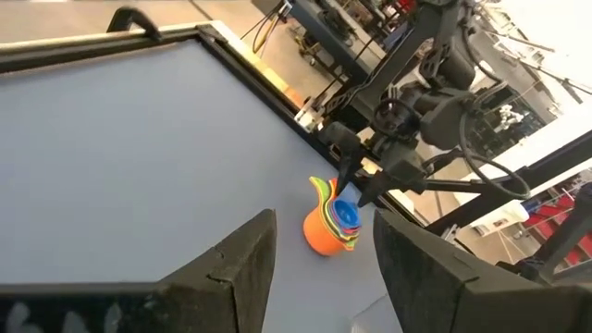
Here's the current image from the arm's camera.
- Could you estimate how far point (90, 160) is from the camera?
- 13.5 inches
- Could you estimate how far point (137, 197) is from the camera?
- 13.9 inches
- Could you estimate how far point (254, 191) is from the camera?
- 19.2 inches
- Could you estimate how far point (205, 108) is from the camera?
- 21.1 inches
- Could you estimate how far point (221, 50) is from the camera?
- 26.9 inches
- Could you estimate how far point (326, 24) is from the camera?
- 38.2 inches
